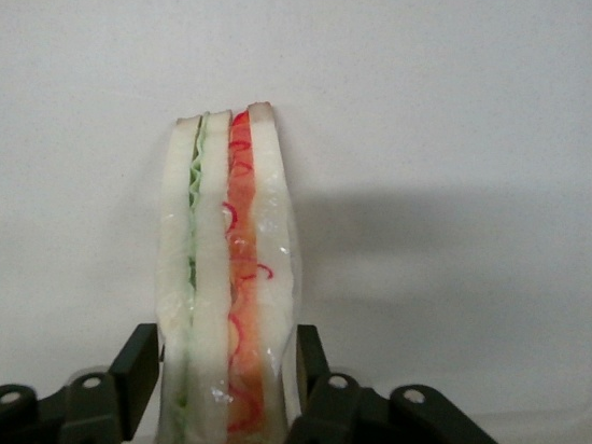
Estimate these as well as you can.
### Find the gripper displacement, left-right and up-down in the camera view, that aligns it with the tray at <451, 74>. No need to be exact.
Right 10 centimetres, up 11 centimetres

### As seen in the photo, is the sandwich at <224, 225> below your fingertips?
No

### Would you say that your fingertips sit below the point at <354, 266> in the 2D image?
Yes

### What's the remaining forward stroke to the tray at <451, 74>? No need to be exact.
5 centimetres

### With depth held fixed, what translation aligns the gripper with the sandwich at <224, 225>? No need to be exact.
Left 0 centimetres, up 5 centimetres

